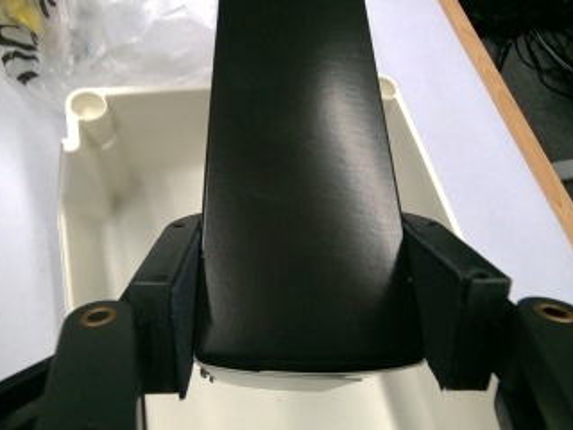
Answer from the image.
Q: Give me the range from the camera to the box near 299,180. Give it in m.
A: 0.098
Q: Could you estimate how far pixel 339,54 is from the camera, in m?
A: 0.126
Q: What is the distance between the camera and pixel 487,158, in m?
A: 0.369
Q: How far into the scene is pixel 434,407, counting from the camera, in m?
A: 0.254
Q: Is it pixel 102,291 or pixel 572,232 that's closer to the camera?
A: pixel 102,291
